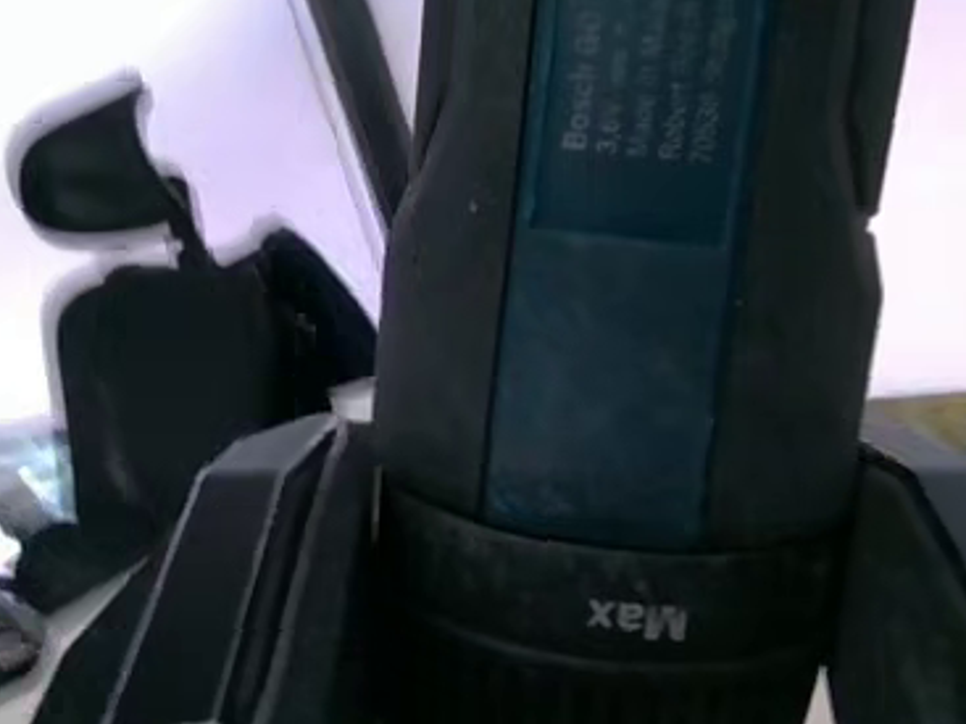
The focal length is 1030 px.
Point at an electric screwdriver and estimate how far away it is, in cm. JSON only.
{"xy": [630, 301], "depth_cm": 7.0}
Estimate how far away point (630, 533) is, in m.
0.073
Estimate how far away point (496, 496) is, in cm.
7.4
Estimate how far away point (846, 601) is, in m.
0.081
